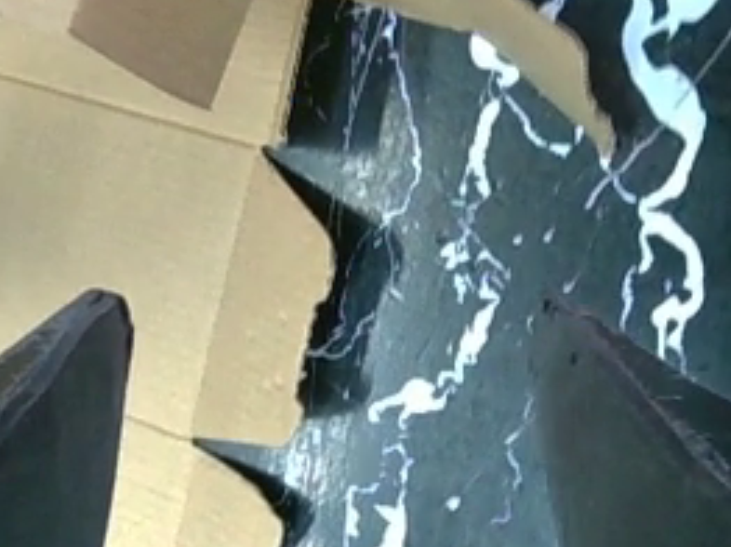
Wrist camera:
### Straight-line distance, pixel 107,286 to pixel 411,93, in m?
0.113 meters

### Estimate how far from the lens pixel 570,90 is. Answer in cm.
27.5 centimeters

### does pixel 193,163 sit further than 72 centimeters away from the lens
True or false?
false

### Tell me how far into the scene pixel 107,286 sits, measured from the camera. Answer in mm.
337 millimeters

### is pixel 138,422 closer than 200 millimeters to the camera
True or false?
false

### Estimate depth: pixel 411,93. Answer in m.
0.300 meters

